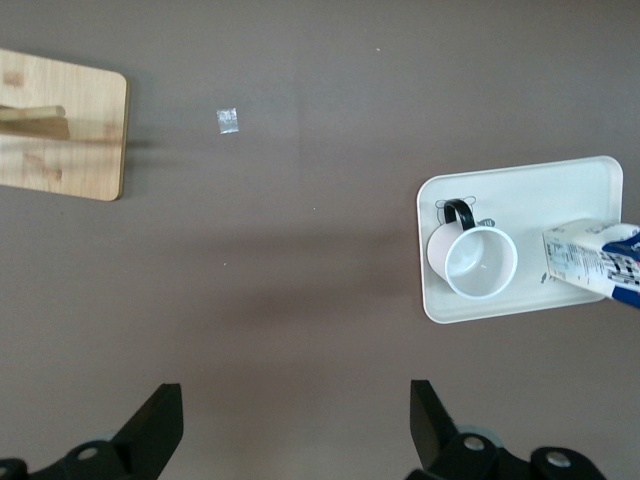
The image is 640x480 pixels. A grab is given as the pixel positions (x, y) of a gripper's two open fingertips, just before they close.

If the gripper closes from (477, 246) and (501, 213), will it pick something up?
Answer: Yes

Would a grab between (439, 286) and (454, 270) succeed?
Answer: Yes

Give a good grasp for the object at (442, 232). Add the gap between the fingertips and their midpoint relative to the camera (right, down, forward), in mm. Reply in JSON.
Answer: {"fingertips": [[438, 285], [453, 269]], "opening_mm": 30, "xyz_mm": [164, 44, 517]}

